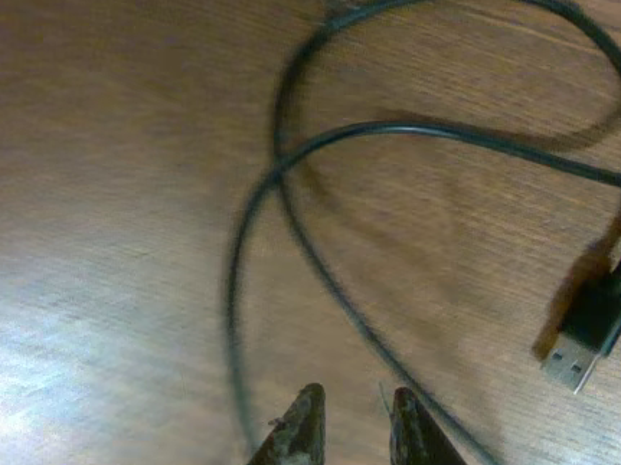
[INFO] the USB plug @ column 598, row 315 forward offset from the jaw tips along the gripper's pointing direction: 3.9 cm
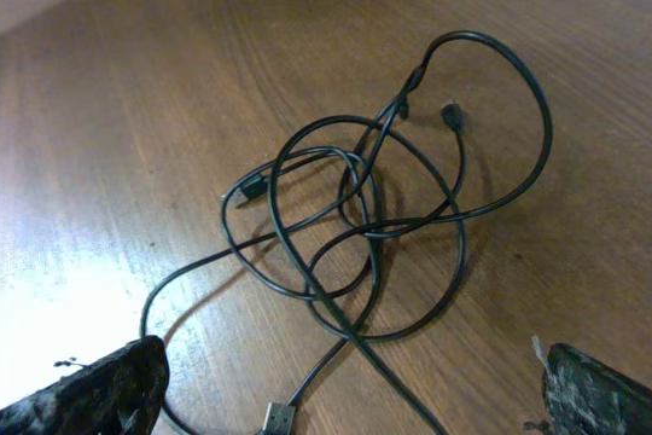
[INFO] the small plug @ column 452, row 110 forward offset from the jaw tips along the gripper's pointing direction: 19.9 cm
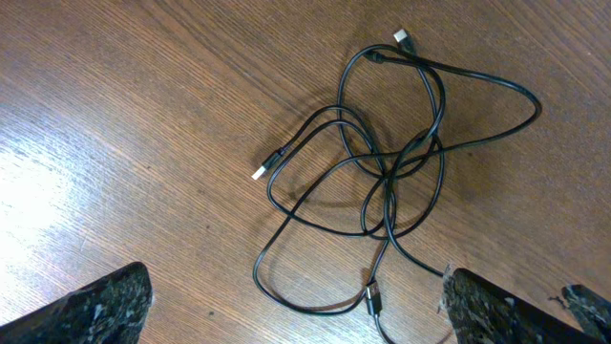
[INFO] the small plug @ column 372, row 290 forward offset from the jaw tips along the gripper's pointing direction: 13.2 cm
